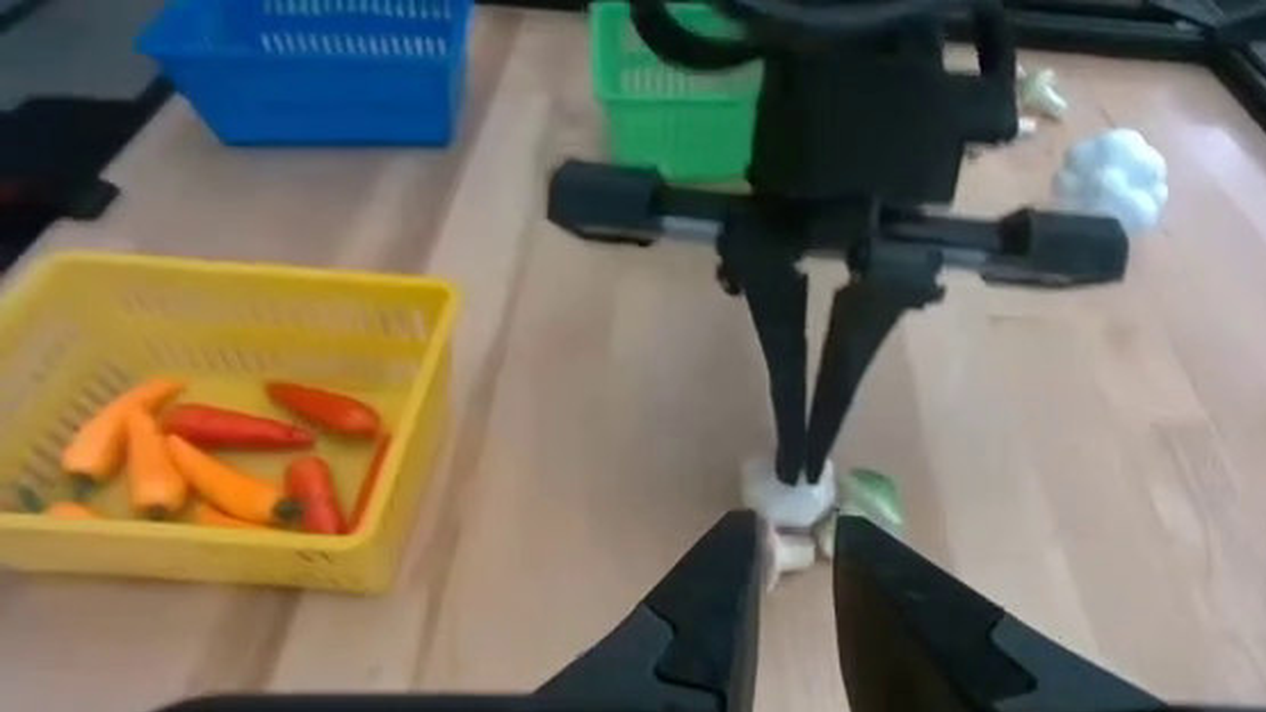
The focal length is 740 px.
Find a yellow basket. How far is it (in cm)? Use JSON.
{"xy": [115, 318], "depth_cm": 27.8}
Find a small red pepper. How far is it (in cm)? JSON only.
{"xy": [327, 409], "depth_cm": 28.4}
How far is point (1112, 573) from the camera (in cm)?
28.7
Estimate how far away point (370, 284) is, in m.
0.272
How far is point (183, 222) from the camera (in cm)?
37.0
